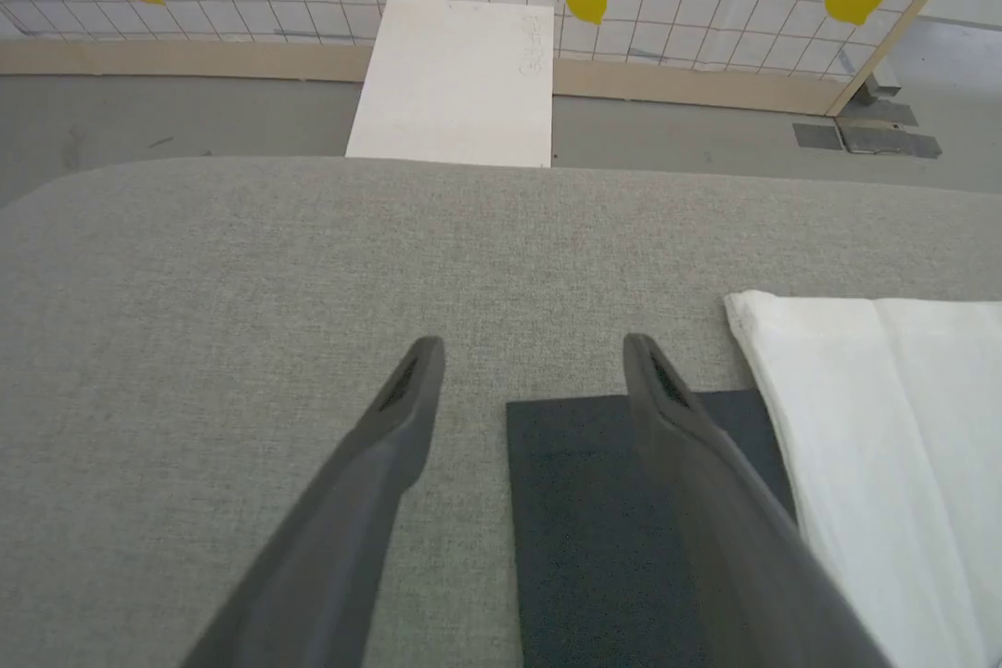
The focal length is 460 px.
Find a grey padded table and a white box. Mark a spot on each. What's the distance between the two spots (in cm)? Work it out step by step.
Grey padded table: at (157, 370), depth: about 16.2 cm
White box: at (457, 83), depth: about 49.7 cm
Offset in the image plane: about 28.3 cm
Depth offset = 49.7 - 16.2 = 33.5 cm
Total distance = sqrt(offset in the image plane^2 + depth offset^2) = sqrt(28.3^2 + 33.5^2) = 43.9 cm
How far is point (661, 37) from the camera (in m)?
0.597
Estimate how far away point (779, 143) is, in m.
0.681
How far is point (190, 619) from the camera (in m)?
0.131
